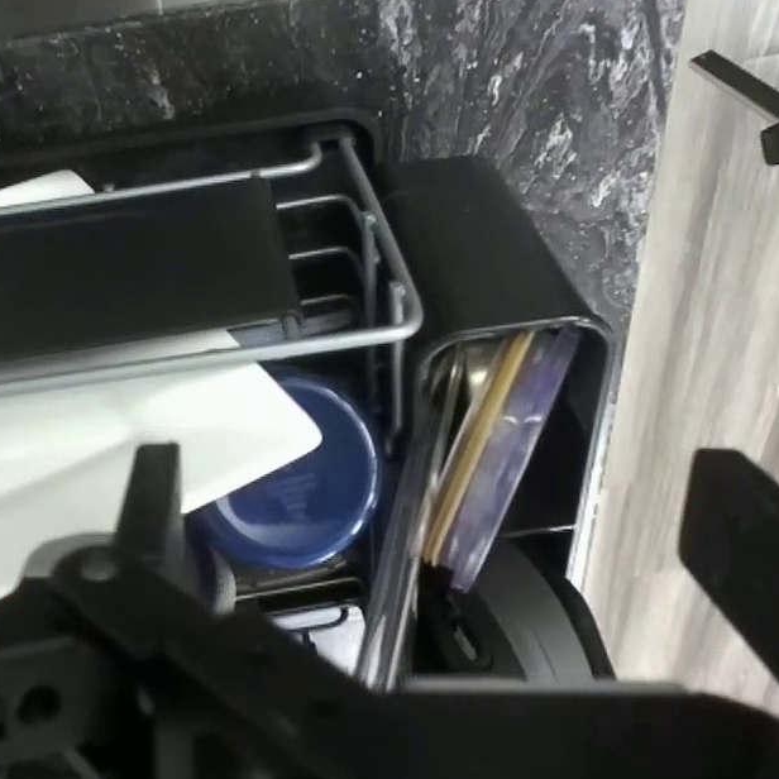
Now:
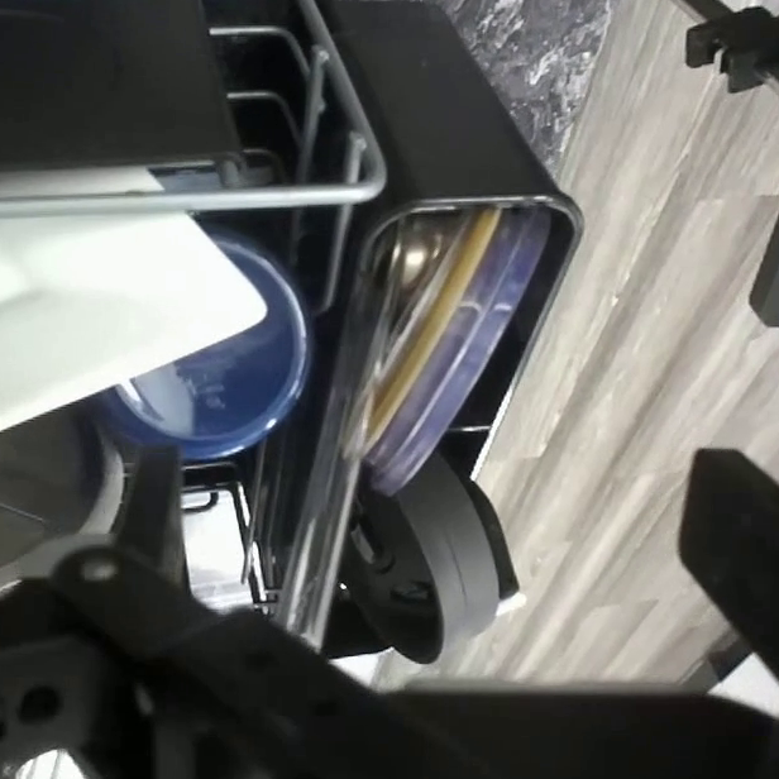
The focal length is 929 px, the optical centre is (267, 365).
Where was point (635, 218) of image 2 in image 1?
out of view
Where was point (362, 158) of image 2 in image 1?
[403, 302]
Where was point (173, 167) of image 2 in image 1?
[246, 326]
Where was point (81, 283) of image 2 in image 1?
[175, 427]
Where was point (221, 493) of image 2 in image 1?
[351, 609]
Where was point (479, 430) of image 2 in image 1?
[564, 530]
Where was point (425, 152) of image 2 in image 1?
[468, 287]
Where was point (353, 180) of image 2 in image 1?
[399, 320]
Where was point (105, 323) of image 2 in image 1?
[192, 458]
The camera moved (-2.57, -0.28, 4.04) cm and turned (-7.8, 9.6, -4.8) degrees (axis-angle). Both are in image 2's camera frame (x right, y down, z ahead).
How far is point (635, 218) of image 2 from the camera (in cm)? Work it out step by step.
Same point in image 1: out of view, so can't triangulate
Estimated depth ≈ 186.8 cm
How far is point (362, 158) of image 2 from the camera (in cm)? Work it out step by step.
Same point in image 1: (403, 302)
Lens distortion: small
Without the rotation = (403, 302) rotated by (7.8, -9.6, 4.8) degrees = (258, 179)
Parallax in x = 258 − 362 = -104 px
Pixels from centre = 258 − 267 = -9 px
Depth = (focal length × move right − pixels from centre × move ahead) / parallax = (929 × (-2.57) − (-9) × 4.04) / (-104) = (-2387.53 − (-36.36)) / (-104) = -2351.17 / (-104) = 22.6 cm
